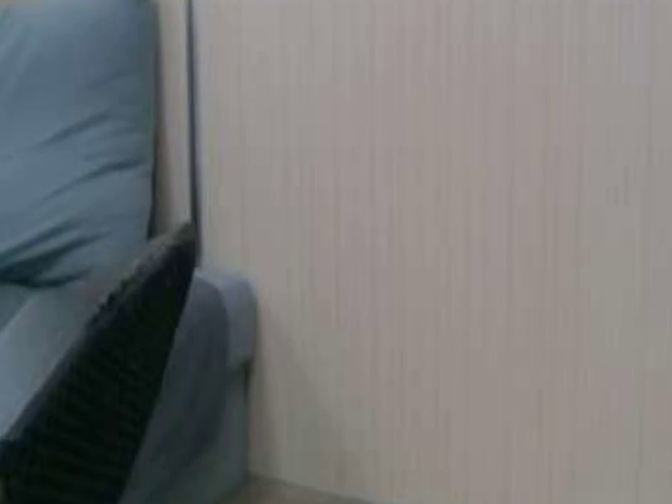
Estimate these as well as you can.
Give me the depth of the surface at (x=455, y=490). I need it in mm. Roughly 1021 mm from the viewpoint.
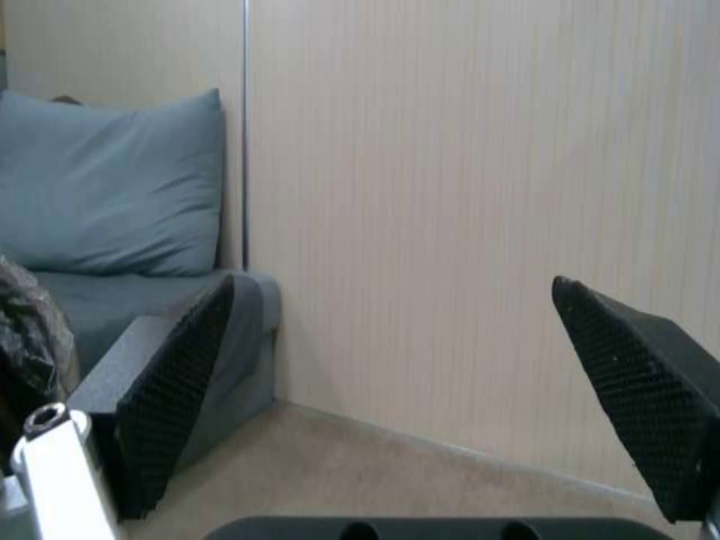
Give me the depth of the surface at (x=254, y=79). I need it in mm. Roughly 1056 mm from the viewpoint.
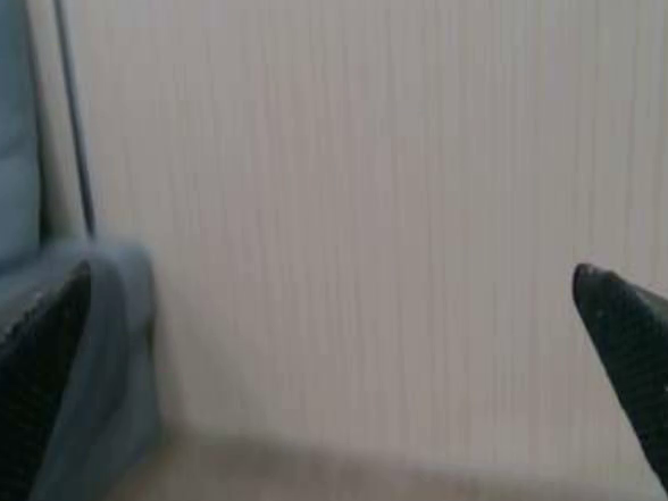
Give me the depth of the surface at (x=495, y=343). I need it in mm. Roughly 853 mm from the viewpoint.
